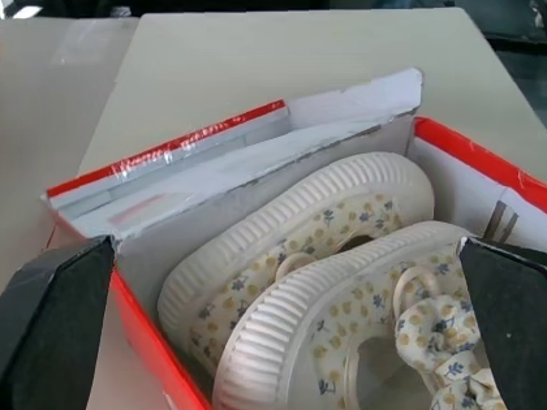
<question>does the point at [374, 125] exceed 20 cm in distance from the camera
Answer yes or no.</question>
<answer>yes</answer>
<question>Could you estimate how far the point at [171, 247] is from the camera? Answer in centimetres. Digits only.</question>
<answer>24.0</answer>
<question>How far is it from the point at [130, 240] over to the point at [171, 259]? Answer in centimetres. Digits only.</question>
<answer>2.4</answer>
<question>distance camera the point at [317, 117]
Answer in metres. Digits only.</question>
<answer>0.345</answer>
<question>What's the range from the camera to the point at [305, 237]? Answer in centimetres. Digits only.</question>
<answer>24.4</answer>
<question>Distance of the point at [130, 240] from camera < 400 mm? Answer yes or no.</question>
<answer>yes</answer>
